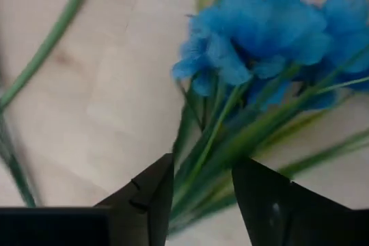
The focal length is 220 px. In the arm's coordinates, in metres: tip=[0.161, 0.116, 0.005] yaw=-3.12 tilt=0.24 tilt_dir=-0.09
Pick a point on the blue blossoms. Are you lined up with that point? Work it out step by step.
Blue blossoms: pixel (261, 41)
Going straight down, the gripper lands at: (202, 161)
Offset right in the picture ≈ 0.021 m
Offset up in the picture ≈ 0.056 m
Picture right, in the arm's axes = (cos(yaw), sin(yaw)) = (cos(-3.12), sin(-3.12)) = (-1.000, -0.022)
Picture up, in the arm's axes = (-sin(yaw), cos(yaw)) = (0.022, -1.000)
Move = offset right × picture right + offset up × picture up = 0.021 × (-1.000, -0.022) + 0.056 × (0.022, -1.000) = (-0.020, -0.056) m
New position = tip + move = (0.161, 0.116) + (-0.020, -0.056) = (0.141, 0.060) m
Distance to move = √((-0.020)² + (-0.056)²) = 0.059 m
Lined up (within 0.02 m)? 0.059 ≥ 0.02, so no
